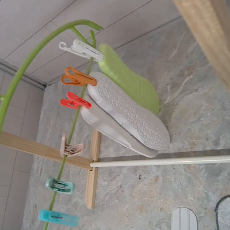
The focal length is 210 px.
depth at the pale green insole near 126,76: 44 cm
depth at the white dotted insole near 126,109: 41 cm
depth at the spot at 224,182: 41 cm
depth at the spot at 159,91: 57 cm
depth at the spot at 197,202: 43 cm
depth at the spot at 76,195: 65 cm
